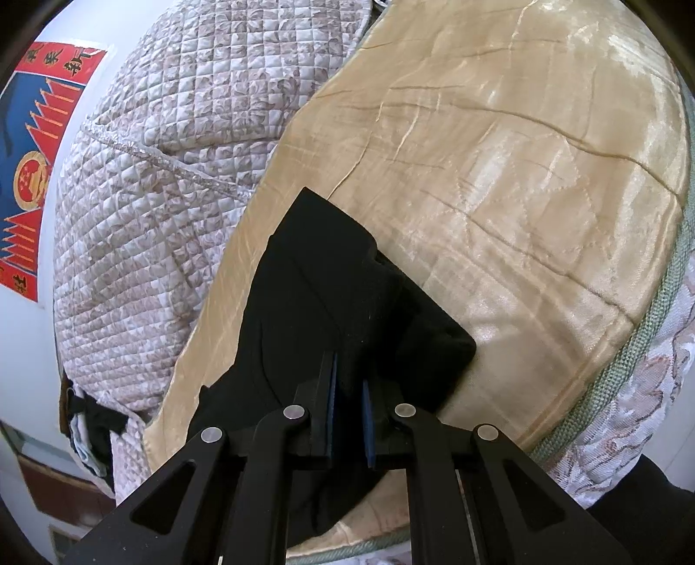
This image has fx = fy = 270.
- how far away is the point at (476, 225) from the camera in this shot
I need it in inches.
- 4.3 inches
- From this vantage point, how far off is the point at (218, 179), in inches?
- 17.2 inches
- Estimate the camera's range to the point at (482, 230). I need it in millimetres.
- 106 millimetres
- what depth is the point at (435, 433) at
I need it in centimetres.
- 6.4 centimetres
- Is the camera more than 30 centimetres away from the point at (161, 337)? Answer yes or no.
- yes
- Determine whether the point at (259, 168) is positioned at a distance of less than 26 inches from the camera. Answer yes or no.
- yes
